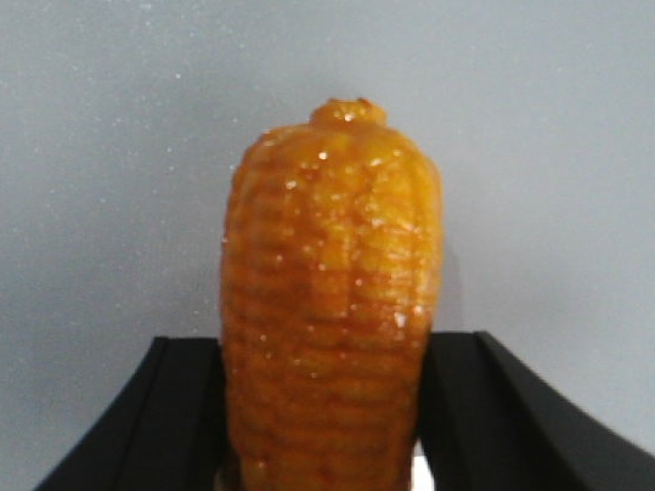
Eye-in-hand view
Question: Pixel <385, 144> is how far from the camera, in mm? Leave out the unit.
Answer: 103

Question: How far is pixel <299, 463> from where the picture was taken, in mm? Leave out the unit.
Answer: 100

Question: How much distance separates the camera from pixel <48, 131>, in mm? Leave out the unit.
Answer: 146

Question: So is pixel <123, 235> further from the camera than 300 mm, would you say?
Answer: No

